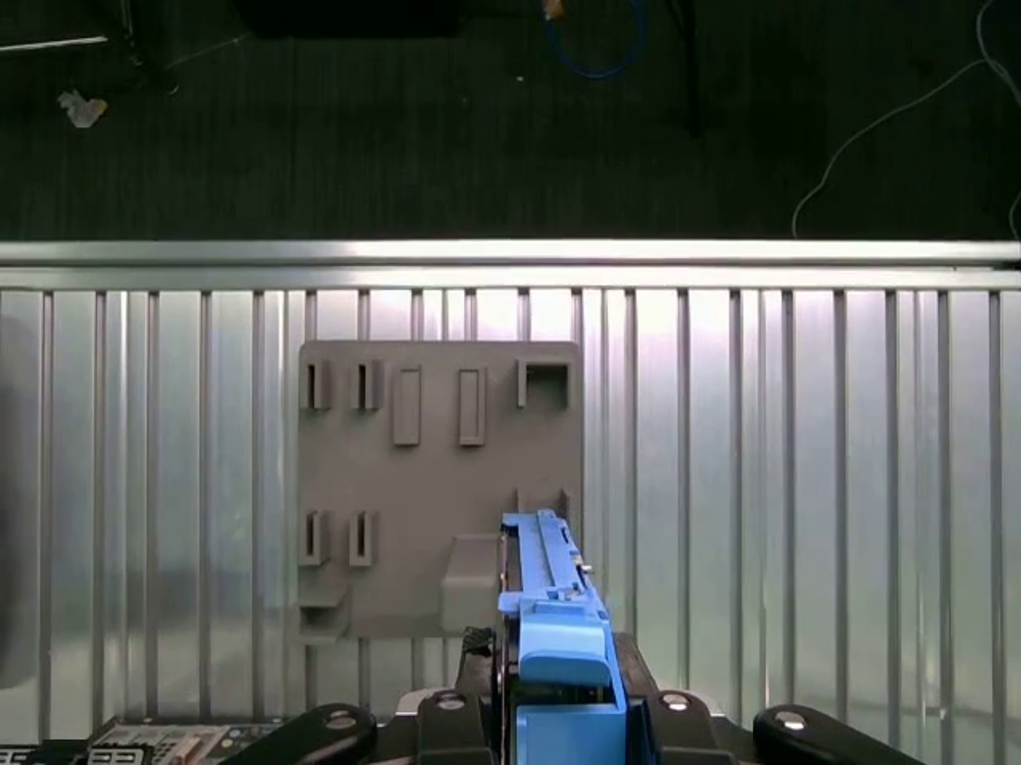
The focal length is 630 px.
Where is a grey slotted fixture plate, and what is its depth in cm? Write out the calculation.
Position in the image: (431, 439)
Edge pixels: (438, 634), (440, 342)
Size in pixels = sqrt((440 - 438)**2 + (634 - 342)**2) = 292 px
Real size ~ 21.4 cm
Depth = focal length * real size / size in pixels = 630 * 21.4 / 292 = 46.2 cm
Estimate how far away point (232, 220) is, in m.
1.302
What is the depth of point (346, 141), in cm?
130.2
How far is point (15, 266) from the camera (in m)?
0.472
